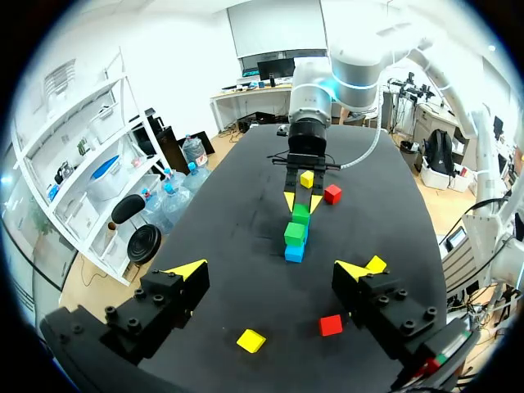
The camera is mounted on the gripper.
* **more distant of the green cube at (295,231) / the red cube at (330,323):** the green cube
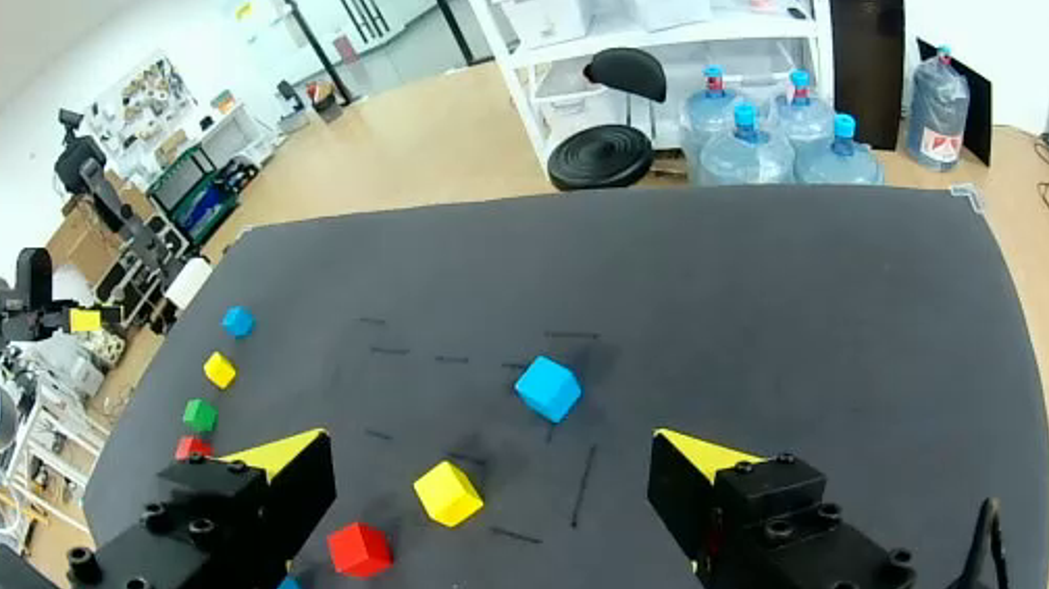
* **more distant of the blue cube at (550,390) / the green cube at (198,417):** the green cube
